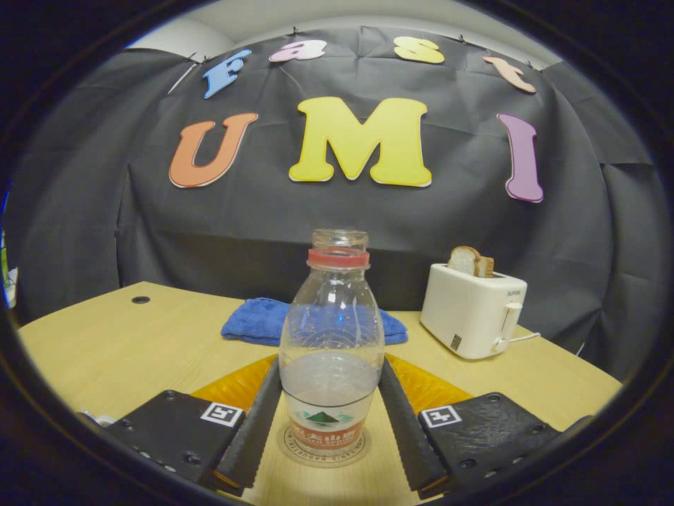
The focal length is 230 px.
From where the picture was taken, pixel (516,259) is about 487 mm away.
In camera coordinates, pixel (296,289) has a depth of 567 mm.
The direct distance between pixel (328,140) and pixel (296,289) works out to 459 mm.
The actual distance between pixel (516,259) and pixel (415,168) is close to 405 mm.
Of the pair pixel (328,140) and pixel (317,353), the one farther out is pixel (328,140).
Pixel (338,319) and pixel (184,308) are 536 mm apart.
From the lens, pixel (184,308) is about 455 mm away.
